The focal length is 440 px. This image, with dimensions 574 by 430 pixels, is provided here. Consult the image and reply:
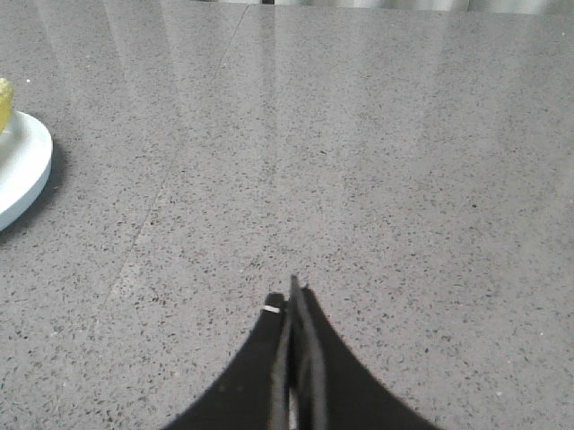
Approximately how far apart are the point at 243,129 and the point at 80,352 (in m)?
0.23

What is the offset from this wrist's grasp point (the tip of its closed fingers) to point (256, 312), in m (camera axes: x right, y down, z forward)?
(-0.019, 0.031, 0.144)

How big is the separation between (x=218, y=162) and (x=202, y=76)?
15.6 cm

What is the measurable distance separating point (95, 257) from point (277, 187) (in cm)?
13.8

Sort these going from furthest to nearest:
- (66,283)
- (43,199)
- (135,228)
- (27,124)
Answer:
1. (27,124)
2. (43,199)
3. (135,228)
4. (66,283)

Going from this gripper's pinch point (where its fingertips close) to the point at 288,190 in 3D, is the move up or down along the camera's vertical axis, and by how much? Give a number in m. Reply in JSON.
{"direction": "up", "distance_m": 0.043}

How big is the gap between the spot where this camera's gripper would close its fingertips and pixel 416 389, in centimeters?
14.2

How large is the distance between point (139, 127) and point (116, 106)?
50 millimetres

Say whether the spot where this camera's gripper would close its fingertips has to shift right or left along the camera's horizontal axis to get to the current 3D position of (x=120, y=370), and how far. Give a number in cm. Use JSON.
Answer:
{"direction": "left", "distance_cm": 8.9}

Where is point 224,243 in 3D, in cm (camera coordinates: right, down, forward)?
(-4.0, 2.6, 30.0)

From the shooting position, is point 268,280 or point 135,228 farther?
point 135,228

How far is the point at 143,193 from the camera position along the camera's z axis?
1.108ft

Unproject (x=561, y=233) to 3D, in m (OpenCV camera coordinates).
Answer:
(0.192, 0.020, 0.308)

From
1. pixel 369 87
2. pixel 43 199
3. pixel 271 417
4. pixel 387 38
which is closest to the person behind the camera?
pixel 271 417

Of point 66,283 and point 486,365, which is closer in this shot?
point 486,365

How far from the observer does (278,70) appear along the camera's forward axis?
49.1cm

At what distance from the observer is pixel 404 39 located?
551 mm

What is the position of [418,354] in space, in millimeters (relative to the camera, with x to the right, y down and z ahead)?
(73, 81, 241)

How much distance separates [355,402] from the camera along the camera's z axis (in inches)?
2.63

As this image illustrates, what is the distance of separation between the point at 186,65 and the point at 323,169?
0.23m

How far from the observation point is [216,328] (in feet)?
0.83

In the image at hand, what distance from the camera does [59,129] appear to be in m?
0.40

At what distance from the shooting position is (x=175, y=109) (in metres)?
0.43

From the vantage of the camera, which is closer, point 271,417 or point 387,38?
point 271,417

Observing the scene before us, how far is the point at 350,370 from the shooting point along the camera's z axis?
0.251 ft

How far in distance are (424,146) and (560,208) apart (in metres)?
0.11

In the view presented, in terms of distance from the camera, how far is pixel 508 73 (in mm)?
483
